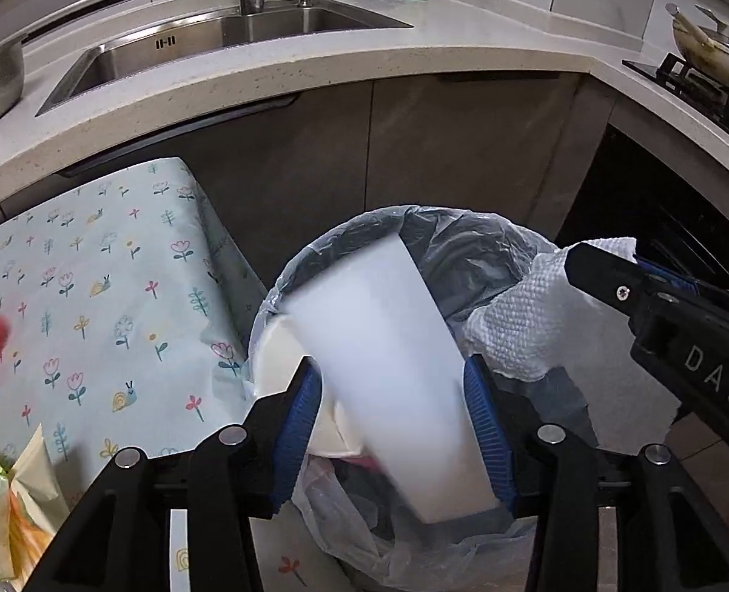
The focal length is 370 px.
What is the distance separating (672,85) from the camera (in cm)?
53.6

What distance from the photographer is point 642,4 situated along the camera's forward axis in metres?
0.625

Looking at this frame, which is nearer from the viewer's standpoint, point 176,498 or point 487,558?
point 176,498

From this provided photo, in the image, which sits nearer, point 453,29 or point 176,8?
point 453,29

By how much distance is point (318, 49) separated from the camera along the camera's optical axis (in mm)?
367

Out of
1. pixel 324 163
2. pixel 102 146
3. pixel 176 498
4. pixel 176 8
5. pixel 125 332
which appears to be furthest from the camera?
pixel 176 8

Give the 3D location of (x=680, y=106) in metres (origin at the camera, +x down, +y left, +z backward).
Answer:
(-0.333, -0.573, -0.428)

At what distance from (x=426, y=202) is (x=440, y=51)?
29.0 cm

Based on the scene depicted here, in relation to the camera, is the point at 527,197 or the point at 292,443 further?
the point at 527,197

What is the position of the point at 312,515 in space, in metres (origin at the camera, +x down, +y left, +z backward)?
(0.103, 0.025, -0.151)

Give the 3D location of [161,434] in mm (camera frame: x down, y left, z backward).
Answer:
(76, 110, -171)

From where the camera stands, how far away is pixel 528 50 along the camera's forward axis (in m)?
0.467

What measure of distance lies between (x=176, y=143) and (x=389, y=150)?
1.001ft

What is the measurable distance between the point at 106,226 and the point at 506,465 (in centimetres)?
33.6

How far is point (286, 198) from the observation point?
1.642 feet

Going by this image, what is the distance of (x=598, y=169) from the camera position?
67.1 centimetres

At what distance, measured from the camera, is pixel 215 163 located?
0.402 metres

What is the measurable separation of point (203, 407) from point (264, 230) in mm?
378

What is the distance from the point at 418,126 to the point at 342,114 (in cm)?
13.4

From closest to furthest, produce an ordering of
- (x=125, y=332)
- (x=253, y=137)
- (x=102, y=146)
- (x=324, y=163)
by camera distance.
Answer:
(x=125, y=332)
(x=102, y=146)
(x=253, y=137)
(x=324, y=163)

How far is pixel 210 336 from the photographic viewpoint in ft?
0.691

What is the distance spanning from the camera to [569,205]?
0.790 m

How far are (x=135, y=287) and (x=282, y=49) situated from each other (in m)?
0.323
